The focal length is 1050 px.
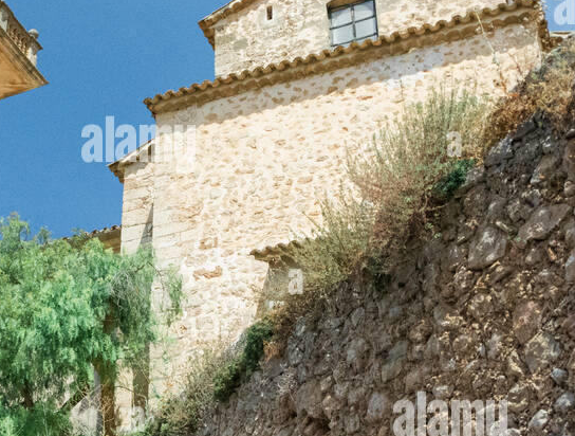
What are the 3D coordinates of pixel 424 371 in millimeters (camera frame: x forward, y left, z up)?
(6502, -808, -922)

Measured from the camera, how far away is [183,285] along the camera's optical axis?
16.2 meters

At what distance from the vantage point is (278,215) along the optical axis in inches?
640

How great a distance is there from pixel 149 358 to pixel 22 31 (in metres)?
18.5

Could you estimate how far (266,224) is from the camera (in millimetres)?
16248

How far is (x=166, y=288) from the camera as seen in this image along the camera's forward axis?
15.9 m

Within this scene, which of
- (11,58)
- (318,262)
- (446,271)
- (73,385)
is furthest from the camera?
(11,58)

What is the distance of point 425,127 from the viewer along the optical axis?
7.37m

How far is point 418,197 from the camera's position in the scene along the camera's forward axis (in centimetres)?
688

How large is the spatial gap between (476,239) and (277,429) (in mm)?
2526

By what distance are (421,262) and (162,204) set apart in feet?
35.2

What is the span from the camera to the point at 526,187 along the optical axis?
6.08 metres

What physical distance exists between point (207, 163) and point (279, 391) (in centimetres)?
942

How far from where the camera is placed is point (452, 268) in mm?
6497

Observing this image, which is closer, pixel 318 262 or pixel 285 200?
pixel 318 262

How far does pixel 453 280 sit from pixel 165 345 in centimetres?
956

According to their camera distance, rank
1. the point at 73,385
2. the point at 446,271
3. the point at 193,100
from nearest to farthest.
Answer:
1. the point at 446,271
2. the point at 73,385
3. the point at 193,100

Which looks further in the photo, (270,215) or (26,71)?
(26,71)

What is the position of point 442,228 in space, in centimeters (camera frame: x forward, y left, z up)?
(669, -94, -6)

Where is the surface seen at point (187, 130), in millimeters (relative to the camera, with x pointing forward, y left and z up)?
(17661, 1686, 1476)

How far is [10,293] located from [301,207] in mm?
4590

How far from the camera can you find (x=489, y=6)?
17.8 metres
